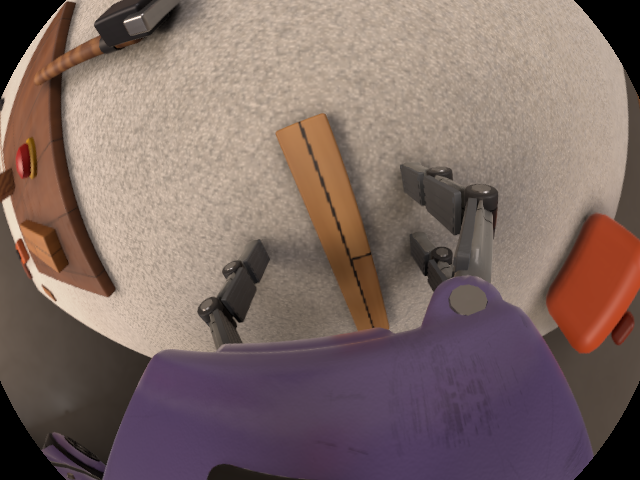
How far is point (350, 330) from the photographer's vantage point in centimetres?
21.1

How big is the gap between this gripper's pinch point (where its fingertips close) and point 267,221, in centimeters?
5.0

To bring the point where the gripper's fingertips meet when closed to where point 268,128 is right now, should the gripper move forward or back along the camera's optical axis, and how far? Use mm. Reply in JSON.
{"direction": "back", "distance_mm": 28}

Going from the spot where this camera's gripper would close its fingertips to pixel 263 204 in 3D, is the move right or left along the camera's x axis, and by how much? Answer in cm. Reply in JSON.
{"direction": "left", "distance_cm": 5.0}

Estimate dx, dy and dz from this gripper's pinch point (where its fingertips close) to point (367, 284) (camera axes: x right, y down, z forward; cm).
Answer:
(2.8, 3.8, 1.7)

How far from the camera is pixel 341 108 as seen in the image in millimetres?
112

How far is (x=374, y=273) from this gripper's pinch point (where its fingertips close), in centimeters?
4.4

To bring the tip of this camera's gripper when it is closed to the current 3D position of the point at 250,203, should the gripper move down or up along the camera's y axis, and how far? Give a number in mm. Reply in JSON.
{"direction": "up", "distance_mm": 24}

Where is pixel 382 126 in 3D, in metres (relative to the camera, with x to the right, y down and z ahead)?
(0.039, -0.072, 0.116)

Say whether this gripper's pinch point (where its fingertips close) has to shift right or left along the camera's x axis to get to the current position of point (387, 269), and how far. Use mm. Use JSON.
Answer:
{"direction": "right", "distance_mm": 47}

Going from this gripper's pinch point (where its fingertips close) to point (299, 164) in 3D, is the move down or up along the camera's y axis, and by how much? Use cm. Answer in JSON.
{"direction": "up", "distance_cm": 4.3}

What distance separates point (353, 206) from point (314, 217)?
2.6 cm

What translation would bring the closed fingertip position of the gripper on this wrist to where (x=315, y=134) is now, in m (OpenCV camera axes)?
(-0.012, -0.059, -0.036)

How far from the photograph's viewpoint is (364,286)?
0.165 metres

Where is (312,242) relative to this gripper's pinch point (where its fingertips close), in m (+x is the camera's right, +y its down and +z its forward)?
(-0.016, 0.004, 0.012)

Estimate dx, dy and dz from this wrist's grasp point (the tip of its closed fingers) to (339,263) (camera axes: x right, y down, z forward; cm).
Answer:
(0.5, 1.9, 0.7)

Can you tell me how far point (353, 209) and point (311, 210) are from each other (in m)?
0.027

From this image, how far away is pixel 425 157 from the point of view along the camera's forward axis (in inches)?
4.85

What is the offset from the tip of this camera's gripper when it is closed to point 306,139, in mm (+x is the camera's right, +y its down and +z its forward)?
(-18, -56, -34)

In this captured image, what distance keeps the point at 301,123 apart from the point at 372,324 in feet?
0.592
